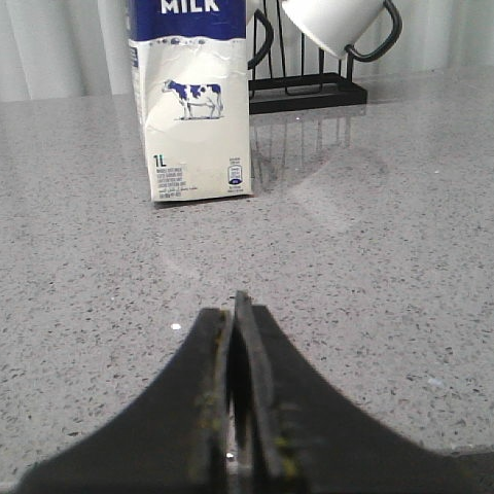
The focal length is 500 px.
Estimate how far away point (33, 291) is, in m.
0.276
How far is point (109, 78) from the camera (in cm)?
74.2
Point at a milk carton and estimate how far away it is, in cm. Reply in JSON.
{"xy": [186, 43], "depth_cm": 31.7}
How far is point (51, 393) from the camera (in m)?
0.206
